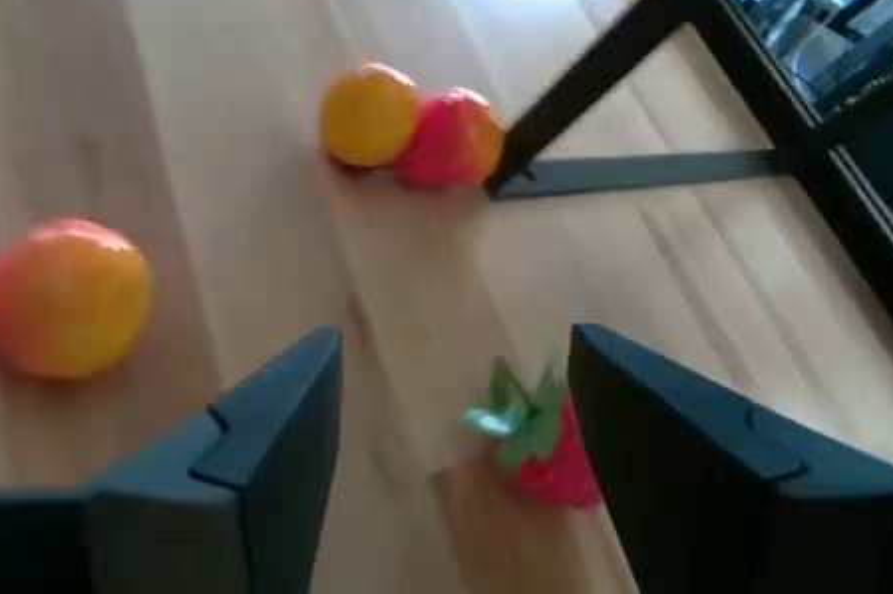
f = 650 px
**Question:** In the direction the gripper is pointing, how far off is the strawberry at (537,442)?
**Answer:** About 34 millimetres, forward only.

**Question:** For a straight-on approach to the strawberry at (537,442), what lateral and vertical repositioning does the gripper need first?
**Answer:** 21 millimetres right and 47 millimetres down.

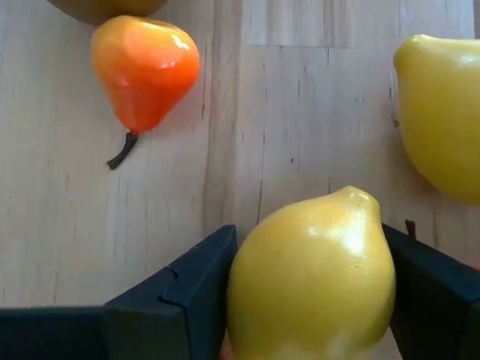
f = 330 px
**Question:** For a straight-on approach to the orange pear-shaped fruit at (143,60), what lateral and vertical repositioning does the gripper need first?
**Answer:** 47 millimetres left and 55 millimetres up.

